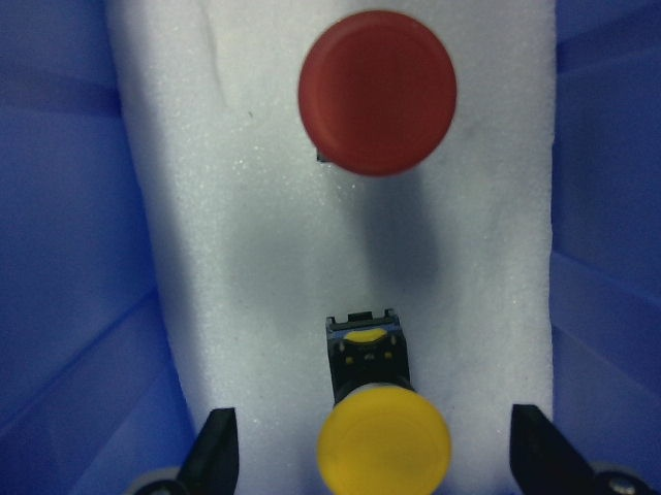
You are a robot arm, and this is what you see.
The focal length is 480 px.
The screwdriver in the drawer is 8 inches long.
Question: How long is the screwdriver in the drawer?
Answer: 8 inches

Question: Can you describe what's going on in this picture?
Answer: The camera looks down into a blue container with a pale, foam-like base. A round red-topped item sits near the top of the view, and a yellow-topped one with a black body is near the bottom. Two dark gripper fingers reach in at the lower edge, on either side of the yellow top.

Question: Estimate the distance between the camera and the red button near (377, 90).
Answer: Roughly 11.4 centimetres from the viewpoint.

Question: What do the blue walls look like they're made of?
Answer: Plastic

